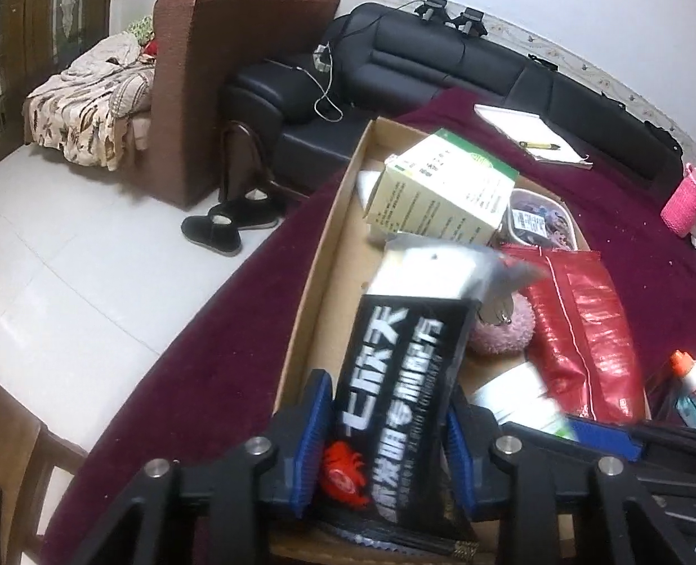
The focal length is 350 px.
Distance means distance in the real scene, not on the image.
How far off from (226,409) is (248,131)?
1.22 metres

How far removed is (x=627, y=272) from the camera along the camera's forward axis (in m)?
0.31

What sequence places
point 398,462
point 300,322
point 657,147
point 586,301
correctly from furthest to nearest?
point 657,147
point 586,301
point 300,322
point 398,462

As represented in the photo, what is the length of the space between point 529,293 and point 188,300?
1110 mm

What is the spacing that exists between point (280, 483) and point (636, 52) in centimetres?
201.5

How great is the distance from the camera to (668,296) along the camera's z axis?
303 mm

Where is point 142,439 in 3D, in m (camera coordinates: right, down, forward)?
(-0.098, 0.071, 0.129)

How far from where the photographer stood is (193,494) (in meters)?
0.06

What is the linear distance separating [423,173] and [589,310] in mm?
135

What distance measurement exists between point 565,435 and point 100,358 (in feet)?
3.87

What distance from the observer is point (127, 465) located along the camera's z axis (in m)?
0.12

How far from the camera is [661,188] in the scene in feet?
3.63

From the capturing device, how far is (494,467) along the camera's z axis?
0.223ft

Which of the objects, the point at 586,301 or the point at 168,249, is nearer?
the point at 586,301

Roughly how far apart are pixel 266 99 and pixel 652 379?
1255 mm

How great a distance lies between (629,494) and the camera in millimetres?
46

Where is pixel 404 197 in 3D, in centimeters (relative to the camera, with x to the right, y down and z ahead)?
(3.1, -4.8, 18.9)

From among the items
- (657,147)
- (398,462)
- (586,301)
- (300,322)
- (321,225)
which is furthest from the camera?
(657,147)

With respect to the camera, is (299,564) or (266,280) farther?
(266,280)

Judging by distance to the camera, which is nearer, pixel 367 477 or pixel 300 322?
pixel 367 477

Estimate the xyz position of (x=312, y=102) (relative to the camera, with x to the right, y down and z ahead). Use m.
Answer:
(-0.147, -0.683, 1.185)

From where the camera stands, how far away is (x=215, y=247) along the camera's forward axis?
122.6 cm

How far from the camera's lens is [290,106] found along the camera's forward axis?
43.29 inches
